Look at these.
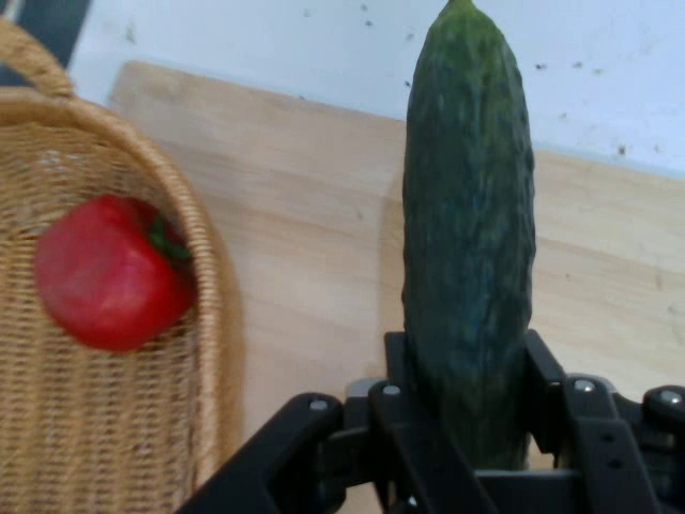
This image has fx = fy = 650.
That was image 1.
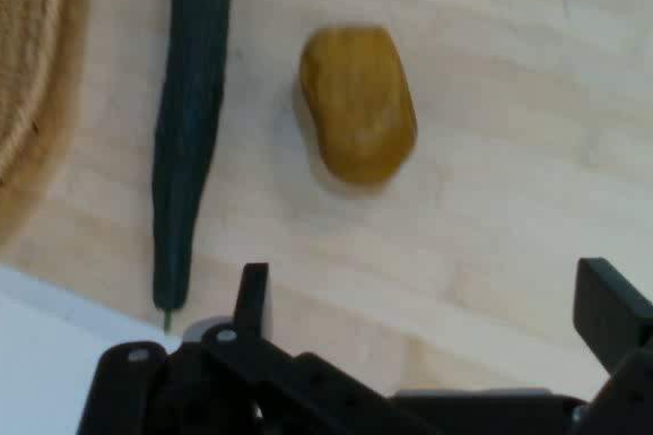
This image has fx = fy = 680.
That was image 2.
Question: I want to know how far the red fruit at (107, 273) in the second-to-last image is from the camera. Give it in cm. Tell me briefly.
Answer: It's 29.6 cm away.

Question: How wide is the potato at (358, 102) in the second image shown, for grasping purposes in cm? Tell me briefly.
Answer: 5.3 cm, roughly.

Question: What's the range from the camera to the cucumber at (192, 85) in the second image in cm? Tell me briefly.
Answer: 38.3 cm from the camera.

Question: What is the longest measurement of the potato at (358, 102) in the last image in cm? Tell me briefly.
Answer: Roughly 9.0 cm at its longest.

